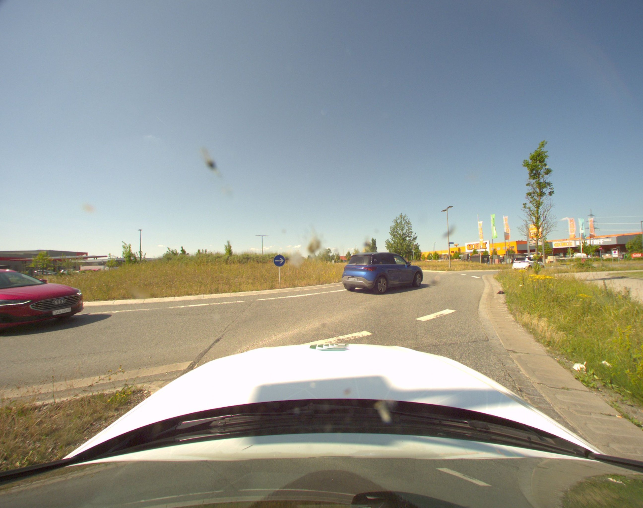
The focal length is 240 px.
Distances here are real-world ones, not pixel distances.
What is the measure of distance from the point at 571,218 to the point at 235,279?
228 feet

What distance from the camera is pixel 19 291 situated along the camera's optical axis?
5.79m

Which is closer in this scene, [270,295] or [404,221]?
[270,295]

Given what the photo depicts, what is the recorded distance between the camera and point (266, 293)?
10.1 meters

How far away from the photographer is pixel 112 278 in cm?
1340

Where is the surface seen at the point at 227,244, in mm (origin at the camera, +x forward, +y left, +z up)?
(19789, 8118, 644)

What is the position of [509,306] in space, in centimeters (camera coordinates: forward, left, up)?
(638, -487, -140)

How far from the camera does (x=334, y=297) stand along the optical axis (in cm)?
865

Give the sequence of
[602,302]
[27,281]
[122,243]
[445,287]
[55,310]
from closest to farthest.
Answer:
1. [602,302]
2. [55,310]
3. [27,281]
4. [445,287]
5. [122,243]

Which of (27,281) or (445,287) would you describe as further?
(445,287)

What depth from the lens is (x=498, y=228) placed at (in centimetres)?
4377

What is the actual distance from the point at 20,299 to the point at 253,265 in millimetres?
10507

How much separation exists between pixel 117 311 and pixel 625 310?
42.2 feet

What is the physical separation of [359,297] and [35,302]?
28.8 ft

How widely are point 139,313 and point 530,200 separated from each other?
16125 millimetres

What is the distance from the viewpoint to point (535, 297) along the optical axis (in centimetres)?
645

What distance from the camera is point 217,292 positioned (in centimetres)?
1008

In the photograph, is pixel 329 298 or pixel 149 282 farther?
pixel 149 282

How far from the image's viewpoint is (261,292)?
10.2 meters

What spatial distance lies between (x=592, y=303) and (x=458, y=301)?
2.75 m

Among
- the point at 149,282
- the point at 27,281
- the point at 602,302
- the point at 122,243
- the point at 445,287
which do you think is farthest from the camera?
the point at 122,243

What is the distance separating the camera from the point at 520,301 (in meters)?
6.91

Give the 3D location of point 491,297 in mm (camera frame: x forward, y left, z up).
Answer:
(7836, -5392, -1452)
